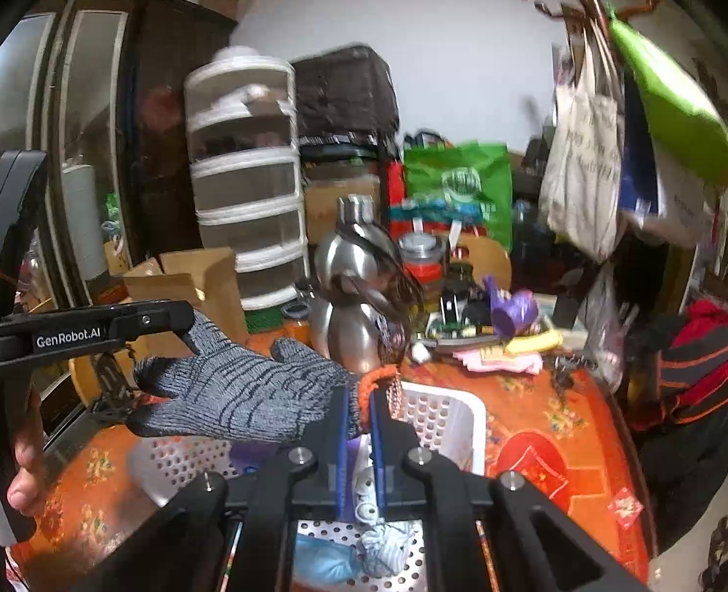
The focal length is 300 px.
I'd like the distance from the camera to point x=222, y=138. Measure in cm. ~53.3 cm
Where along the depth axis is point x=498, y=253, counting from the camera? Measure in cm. ~87.6 cm
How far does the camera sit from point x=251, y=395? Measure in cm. ~14.2 cm
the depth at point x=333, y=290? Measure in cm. ~41.7 cm
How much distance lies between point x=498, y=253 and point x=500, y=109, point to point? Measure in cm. ~71.4 cm
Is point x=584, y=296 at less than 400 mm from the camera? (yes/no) No
